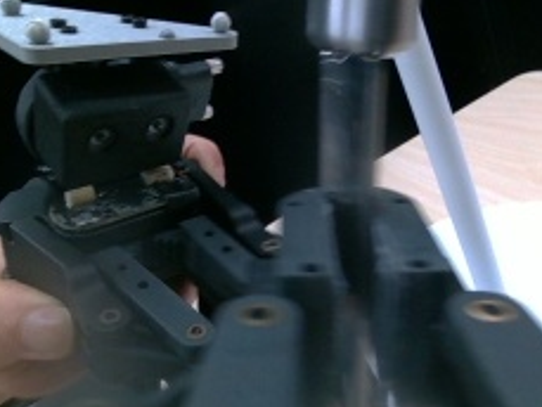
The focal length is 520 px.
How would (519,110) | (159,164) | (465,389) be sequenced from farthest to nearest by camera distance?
(519,110), (159,164), (465,389)

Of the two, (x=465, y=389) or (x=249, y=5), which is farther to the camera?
(x=249, y=5)

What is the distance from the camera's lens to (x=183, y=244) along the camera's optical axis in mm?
174

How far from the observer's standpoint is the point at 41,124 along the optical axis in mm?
161

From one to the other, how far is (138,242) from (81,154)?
0.107 ft

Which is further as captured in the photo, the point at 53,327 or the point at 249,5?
the point at 249,5

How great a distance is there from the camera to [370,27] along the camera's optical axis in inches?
3.27

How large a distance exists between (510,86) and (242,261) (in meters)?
0.581

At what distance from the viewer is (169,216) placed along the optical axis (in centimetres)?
17.5

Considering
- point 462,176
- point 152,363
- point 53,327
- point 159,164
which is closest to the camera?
point 152,363

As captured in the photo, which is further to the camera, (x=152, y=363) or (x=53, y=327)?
(x=53, y=327)

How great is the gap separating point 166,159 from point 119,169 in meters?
0.018

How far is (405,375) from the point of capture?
8.3 centimetres

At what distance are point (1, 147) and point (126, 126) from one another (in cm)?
83.6

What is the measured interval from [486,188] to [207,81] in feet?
1.167

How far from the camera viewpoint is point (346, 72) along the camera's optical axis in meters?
0.089

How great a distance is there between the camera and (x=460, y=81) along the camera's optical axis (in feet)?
3.862

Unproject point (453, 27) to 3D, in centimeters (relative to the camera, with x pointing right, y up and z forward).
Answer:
(40.9, 39.5, 112.7)

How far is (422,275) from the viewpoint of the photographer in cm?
7.8

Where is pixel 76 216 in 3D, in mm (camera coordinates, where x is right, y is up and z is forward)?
(-60, -4, 163)

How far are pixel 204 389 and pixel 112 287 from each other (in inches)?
4.02

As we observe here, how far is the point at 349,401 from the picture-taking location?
8.7 centimetres

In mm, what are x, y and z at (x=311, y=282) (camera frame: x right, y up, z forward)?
(6, -12, 77)
